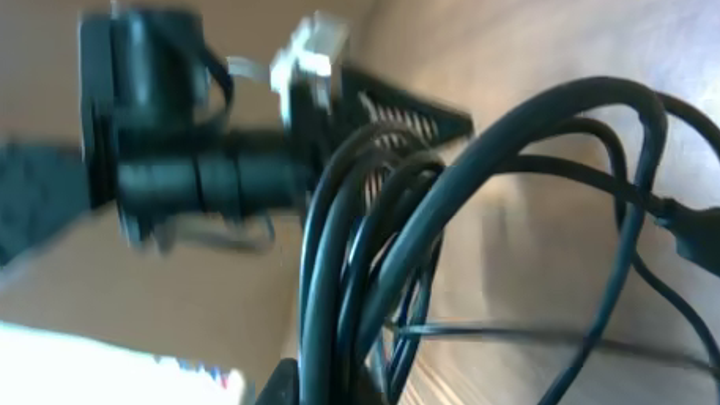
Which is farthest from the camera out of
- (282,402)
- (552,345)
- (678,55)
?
(552,345)

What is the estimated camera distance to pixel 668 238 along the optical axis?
8.78 inches

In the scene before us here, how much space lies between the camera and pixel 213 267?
2.779 feet

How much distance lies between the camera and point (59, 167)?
25.6 cm

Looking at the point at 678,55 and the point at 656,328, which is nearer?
the point at 656,328

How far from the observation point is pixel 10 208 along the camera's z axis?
253 millimetres

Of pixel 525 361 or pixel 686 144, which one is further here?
pixel 525 361

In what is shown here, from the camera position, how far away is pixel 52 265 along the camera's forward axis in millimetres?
774

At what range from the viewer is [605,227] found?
25.7 centimetres

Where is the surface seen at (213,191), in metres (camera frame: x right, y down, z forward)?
(-0.081, -0.006, 0.277)

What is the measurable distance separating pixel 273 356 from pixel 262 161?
69.0 cm

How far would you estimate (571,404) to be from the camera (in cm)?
25.2

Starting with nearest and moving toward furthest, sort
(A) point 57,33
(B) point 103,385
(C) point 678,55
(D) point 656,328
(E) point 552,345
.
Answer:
(D) point 656,328
(C) point 678,55
(E) point 552,345
(A) point 57,33
(B) point 103,385

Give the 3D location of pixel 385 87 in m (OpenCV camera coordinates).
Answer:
(0.013, -0.063, 0.278)

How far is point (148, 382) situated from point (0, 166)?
2162 millimetres

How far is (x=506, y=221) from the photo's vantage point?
1.107 ft

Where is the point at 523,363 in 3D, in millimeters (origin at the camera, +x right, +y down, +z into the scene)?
(90, 89, 291)

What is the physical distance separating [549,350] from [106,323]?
2.464 feet

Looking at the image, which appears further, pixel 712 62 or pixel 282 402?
pixel 712 62

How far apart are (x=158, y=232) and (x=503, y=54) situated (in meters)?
0.280

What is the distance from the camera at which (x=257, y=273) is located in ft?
2.855

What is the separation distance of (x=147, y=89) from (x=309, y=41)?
101mm

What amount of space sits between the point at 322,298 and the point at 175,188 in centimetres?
21.9
